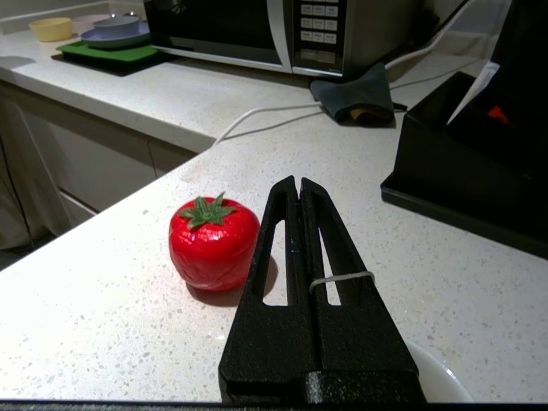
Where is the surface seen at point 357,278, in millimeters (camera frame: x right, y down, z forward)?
(20, 17, 88)

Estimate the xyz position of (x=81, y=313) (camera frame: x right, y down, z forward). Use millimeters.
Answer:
(-157, 89, 297)

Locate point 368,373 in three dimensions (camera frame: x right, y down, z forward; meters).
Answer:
(0.017, 0.030, 0.066)

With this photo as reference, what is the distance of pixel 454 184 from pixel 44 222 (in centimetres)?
159.4

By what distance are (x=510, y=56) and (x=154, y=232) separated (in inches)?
17.75

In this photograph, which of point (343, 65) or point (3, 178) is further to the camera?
point (3, 178)

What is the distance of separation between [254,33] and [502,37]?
1.269 ft

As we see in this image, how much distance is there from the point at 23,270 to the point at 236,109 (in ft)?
1.27

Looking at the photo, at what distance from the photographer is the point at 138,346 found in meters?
0.27

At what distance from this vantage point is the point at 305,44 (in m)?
0.62

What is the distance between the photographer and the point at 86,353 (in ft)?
0.88

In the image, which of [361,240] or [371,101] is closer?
[361,240]

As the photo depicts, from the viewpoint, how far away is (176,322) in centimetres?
28.8

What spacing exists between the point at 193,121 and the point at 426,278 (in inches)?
16.34

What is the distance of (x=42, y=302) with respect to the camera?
1.006 ft

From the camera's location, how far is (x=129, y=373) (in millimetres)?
255

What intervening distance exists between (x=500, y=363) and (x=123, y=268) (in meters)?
0.31

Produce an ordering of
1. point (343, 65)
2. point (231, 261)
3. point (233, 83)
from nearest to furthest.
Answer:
point (231, 261), point (343, 65), point (233, 83)

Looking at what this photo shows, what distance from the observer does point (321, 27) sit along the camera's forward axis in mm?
591

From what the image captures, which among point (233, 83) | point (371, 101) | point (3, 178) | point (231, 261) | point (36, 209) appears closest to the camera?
point (231, 261)

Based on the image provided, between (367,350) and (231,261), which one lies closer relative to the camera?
(367,350)

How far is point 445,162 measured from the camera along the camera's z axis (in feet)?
1.17

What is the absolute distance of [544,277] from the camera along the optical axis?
315 mm
